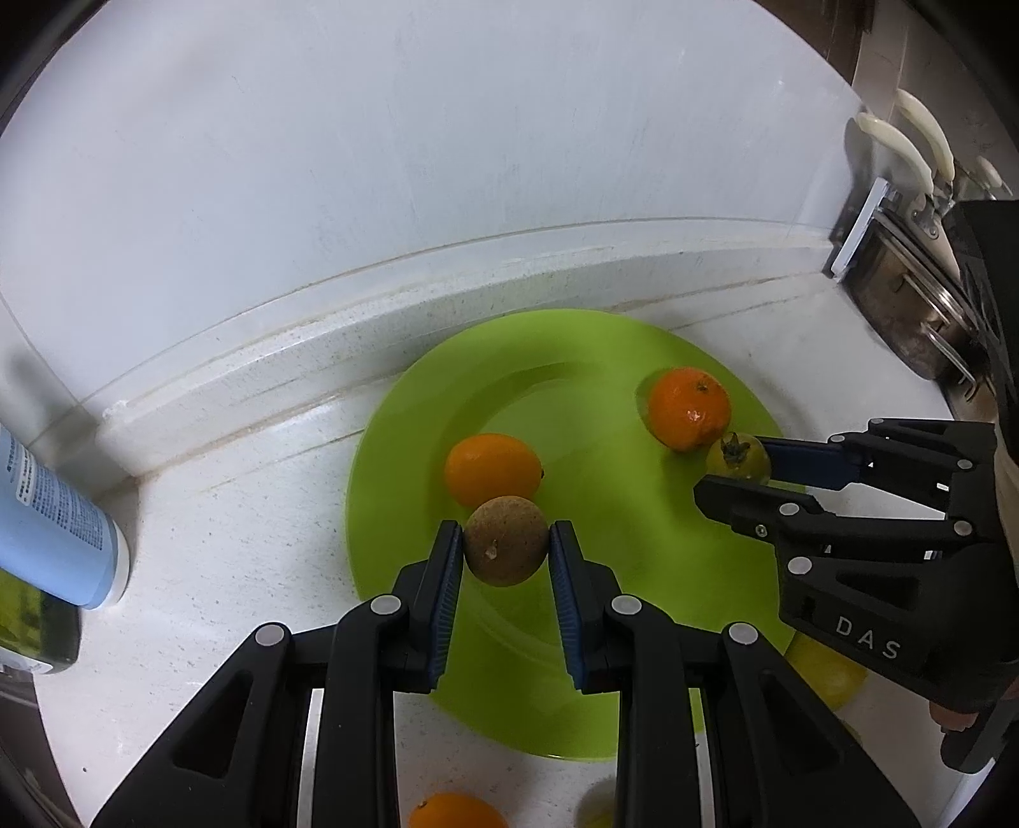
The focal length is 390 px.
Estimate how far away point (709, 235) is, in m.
0.240
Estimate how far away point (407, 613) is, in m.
0.074
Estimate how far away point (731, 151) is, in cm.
18.3
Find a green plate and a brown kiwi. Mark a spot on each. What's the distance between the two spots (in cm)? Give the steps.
Green plate: at (560, 381), depth ~ 20.4 cm
Brown kiwi: at (507, 530), depth ~ 10.6 cm
Difference across the image ~ 6.1 cm
Depth difference = 20.4 - 10.6 = 9.8 cm
Total distance = sqrt(difference across the image**2 + depth difference**2) = sqrt(6.1**2 + 9.8**2) = 11.5 cm
